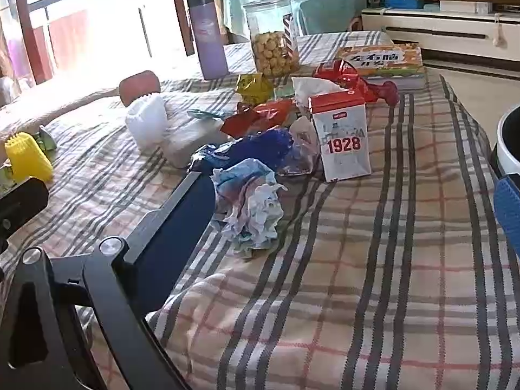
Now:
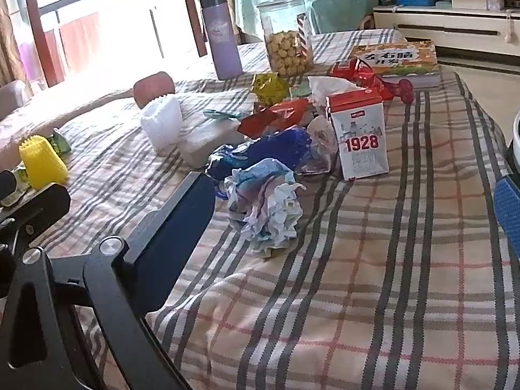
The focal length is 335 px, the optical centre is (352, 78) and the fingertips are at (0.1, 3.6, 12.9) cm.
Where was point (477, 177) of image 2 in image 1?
[460, 180]
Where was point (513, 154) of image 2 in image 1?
[496, 157]
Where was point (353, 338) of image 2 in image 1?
[333, 341]
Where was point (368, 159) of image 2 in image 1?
[350, 161]
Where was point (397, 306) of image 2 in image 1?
[377, 309]
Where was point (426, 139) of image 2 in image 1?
[409, 141]
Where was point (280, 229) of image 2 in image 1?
[260, 229]
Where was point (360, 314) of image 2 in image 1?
[340, 317]
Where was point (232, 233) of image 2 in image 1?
[213, 233]
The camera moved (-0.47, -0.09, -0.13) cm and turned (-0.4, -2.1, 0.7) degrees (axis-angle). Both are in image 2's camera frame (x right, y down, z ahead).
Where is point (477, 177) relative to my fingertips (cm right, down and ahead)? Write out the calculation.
In image 1: (460, 180)
Lens distortion: too large to triangulate
Estimated depth ≈ 28.1 cm
Right of the camera ≈ 11.4 cm
Down from the camera ≈ 9.1 cm
Offset = (right, down, depth) - fingertips = (11.4, 9.1, 28.1) - (0.1, 3.6, 12.9) = (11.3, 5.5, 15.2) cm
Would closing now pinch that exact spot? no
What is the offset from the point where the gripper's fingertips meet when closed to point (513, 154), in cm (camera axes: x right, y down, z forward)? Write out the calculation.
In image 1: (496, 157)
Lens distortion: too large to triangulate
Estimated depth ≈ 30.6 cm
Right of the camera ≈ 16.4 cm
Down from the camera ≈ 7.7 cm
Offset = (right, down, depth) - fingertips = (16.4, 7.7, 30.6) - (0.1, 3.6, 12.9) = (16.3, 4.1, 17.7) cm
Would closing now pinch that exact spot? no
